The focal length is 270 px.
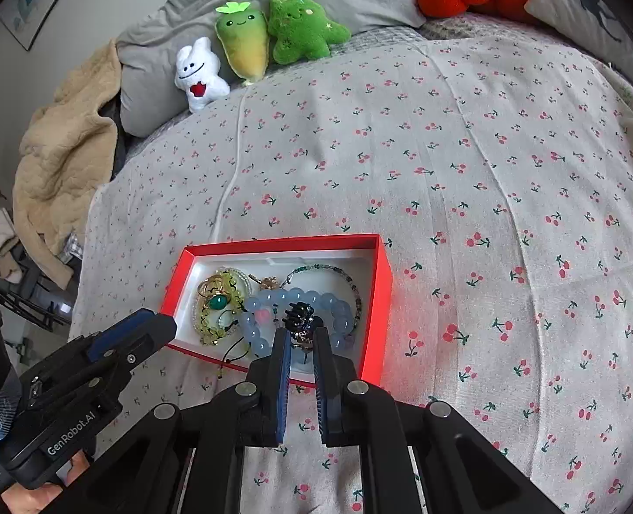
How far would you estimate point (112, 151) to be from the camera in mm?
646

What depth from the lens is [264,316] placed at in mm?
177

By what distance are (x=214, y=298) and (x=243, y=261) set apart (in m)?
0.04

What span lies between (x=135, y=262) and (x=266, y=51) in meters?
0.50

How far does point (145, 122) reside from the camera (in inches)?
25.06

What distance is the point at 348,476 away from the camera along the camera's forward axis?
0.13 meters

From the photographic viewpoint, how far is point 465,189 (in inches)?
7.88

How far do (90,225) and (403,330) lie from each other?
832 mm

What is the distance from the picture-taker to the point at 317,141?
290mm

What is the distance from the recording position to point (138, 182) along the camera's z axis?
0.45 m

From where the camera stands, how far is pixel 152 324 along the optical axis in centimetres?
14.1

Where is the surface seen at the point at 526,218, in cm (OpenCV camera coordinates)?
(17.0, -3.3, 16.6)

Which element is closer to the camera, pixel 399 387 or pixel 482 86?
pixel 399 387

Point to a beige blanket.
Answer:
[63,158]

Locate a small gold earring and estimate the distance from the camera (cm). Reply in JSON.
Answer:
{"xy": [302, 343], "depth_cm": 15.7}

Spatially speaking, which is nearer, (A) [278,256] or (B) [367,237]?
(B) [367,237]

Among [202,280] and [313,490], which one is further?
[202,280]

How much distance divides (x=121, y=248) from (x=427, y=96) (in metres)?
0.55

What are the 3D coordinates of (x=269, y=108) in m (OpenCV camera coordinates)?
(-0.065, -0.218, 0.344)
